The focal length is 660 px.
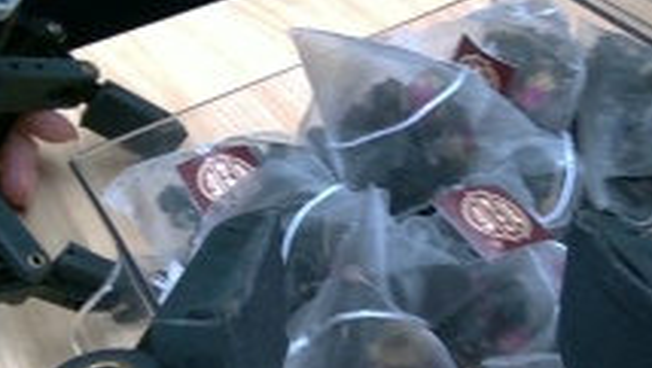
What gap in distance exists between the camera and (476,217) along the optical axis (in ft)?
0.46

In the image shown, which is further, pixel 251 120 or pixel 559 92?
pixel 251 120

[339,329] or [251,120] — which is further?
[251,120]

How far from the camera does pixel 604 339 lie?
84 millimetres

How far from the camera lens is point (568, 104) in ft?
0.56

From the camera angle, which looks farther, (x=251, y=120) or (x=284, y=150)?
(x=251, y=120)

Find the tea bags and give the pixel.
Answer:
[397, 132]

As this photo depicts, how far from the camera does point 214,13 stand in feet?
1.30

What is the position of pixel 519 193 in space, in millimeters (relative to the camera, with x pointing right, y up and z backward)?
(46, -2, -155)

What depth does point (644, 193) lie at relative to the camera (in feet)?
0.55

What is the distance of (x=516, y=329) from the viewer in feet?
0.45

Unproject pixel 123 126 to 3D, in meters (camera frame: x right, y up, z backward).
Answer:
(-0.087, 0.024, -0.294)

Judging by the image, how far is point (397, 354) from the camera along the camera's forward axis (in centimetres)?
11.6

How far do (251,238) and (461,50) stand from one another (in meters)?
0.11

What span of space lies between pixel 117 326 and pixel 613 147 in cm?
17.4

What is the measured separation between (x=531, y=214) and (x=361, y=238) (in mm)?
40

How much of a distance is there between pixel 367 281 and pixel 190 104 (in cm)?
22.8

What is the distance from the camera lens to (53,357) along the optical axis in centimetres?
23.8
